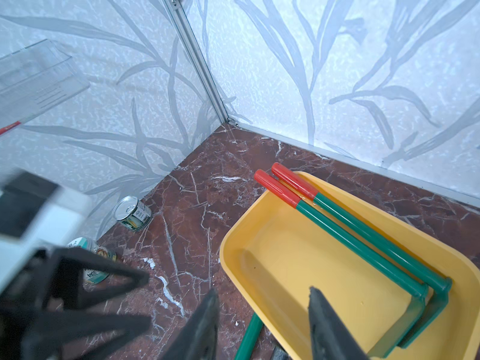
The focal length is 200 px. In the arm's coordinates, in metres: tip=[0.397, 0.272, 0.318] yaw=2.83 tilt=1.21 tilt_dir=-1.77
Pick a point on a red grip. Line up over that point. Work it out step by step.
Red grip: pixel (262, 176)
Spot straight below the gripper: (316, 351)
Offset right in the image ~ -0.062 m
Offset up in the image ~ 0.267 m
Image right, in the arm's axes = (cos(yaw), sin(yaw)) = (cos(2.83), sin(2.83)) = (-0.952, 0.307)
Image up, in the arm's axes = (-sin(yaw), cos(yaw)) = (-0.307, -0.952)
Move = offset right * image right + offset up * image up = -0.062 * (-0.952, 0.307) + 0.267 * (-0.307, -0.952) = (-0.023, -0.273) m
Goal = tip + move = (0.397, 0.272) + (-0.023, -0.273) = (0.374, -0.001) m
Distance to move = sqrt((-0.023)**2 + (-0.273)**2) = 0.274 m
Already lined up (within 0.02 m)? 0.274 >= 0.02, so no
